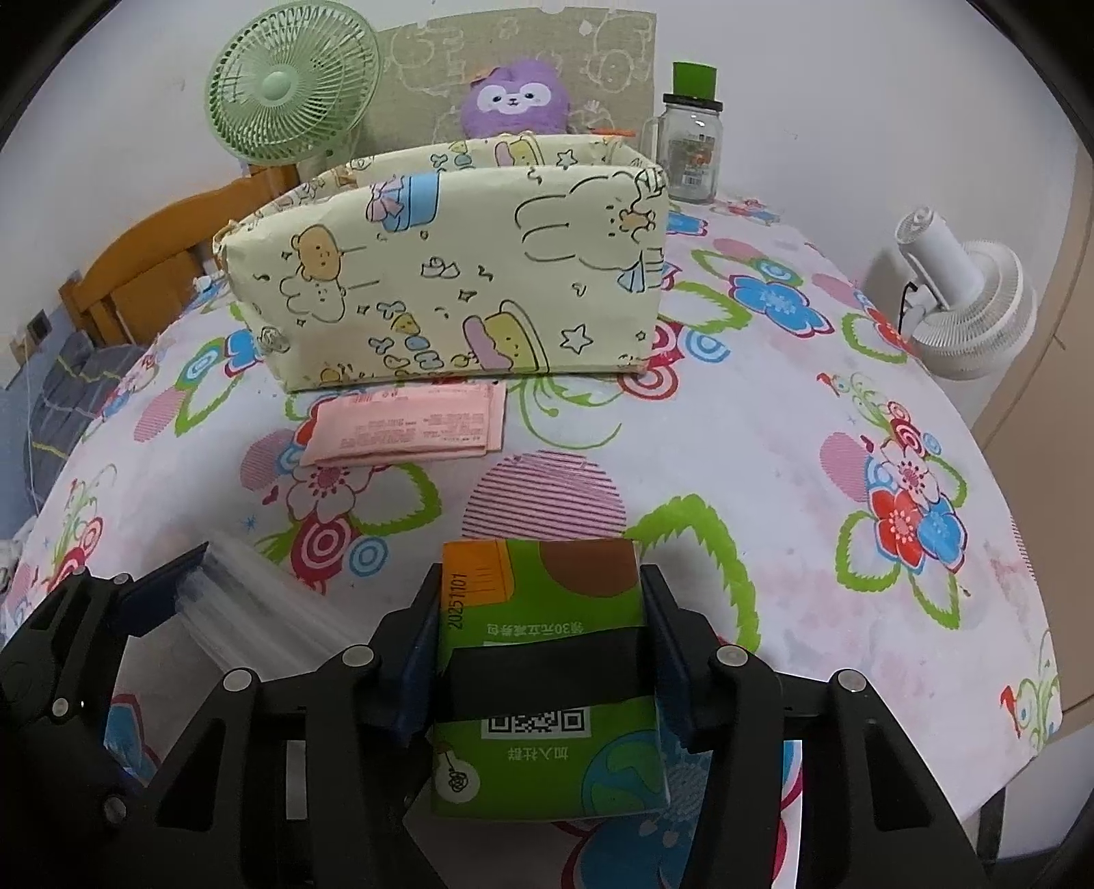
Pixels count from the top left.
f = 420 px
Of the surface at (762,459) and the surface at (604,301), the surface at (604,301) is higher.
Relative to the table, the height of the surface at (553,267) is 6 cm.
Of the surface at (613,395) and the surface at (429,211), the surface at (613,395) is lower.
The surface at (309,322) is 5 cm above the table.
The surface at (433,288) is 5 cm above the table.
